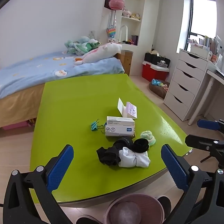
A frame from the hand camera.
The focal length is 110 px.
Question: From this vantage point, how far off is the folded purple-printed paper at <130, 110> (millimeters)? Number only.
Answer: 332

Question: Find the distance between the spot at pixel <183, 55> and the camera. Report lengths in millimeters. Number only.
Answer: 759

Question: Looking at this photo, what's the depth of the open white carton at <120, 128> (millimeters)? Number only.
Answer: 234

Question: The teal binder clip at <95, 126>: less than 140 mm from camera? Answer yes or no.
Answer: no

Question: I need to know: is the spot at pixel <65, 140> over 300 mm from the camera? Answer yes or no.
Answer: no

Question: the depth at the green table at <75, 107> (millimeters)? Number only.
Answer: 352

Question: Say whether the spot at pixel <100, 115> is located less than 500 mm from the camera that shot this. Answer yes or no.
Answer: yes

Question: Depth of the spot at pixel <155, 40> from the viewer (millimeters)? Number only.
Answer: 1590

